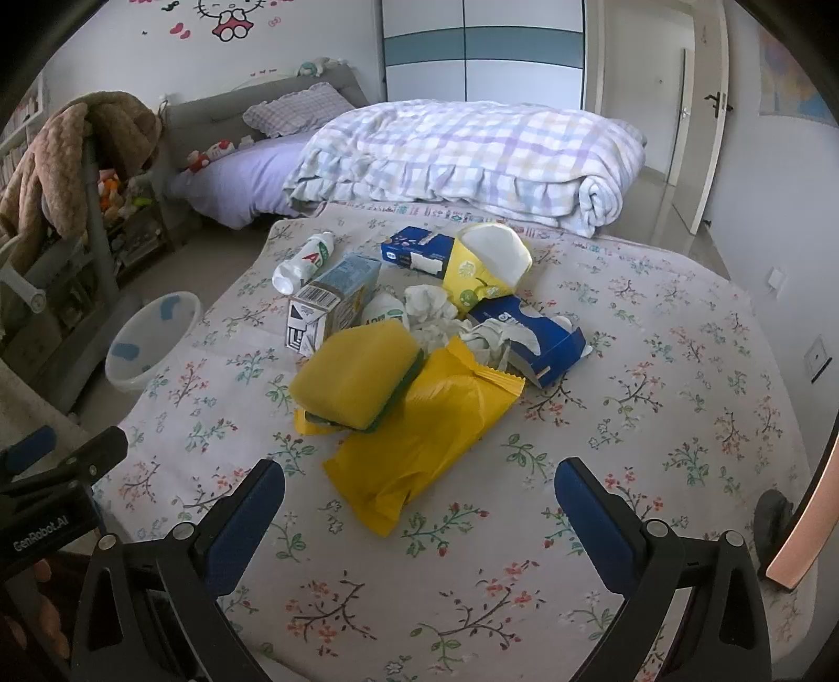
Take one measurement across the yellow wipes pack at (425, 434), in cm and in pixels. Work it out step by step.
Actual size ≈ 4.5 cm
Endpoints: (395, 405), (454, 461)
Size in the image = √((454 - 395)² + (461 - 405)²) = 81 px
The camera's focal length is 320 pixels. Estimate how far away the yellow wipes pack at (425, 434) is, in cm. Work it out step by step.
Depth = focal length × actual size / size in the image = 320 × 4.5 / 81 = 17.8 cm
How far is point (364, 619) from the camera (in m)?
0.143
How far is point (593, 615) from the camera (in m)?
0.133
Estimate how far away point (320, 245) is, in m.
0.371
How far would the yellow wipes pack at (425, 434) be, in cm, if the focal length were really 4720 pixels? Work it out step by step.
Depth = focal length × actual size / size in the image = 4720 × 4.5 / 81 = 262.2 cm
